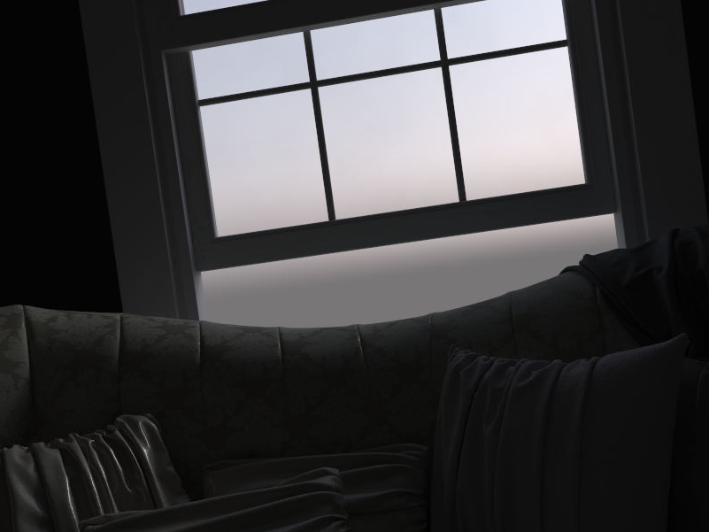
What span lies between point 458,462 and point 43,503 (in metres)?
0.86

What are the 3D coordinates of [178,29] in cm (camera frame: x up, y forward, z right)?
(76, 256, -57)

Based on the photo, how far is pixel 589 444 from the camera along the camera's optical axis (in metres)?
1.48

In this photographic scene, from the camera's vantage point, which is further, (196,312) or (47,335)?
(196,312)

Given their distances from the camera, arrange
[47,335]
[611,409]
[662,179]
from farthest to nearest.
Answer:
[662,179] > [47,335] > [611,409]

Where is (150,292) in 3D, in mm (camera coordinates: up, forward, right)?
(-86, 2523, -657)

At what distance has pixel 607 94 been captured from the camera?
2.44 meters

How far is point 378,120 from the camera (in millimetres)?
2579

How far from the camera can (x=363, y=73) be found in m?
2.58

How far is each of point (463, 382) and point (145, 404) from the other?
2.59 feet

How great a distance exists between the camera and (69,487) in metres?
1.62

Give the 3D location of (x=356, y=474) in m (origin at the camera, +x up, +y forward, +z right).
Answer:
(-0.47, 1.73, 0.00)

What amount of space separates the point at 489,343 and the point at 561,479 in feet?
1.64

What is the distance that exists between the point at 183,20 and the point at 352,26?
54cm

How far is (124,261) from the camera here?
253cm

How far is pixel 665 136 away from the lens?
7.86ft

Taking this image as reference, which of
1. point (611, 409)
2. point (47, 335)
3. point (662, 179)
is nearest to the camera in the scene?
point (611, 409)

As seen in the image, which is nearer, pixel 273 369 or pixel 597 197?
pixel 273 369

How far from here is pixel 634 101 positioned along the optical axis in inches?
94.6

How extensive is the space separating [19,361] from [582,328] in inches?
53.3

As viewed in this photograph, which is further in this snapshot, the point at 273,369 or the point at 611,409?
the point at 273,369

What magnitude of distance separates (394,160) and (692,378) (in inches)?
49.7

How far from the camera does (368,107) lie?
8.47ft
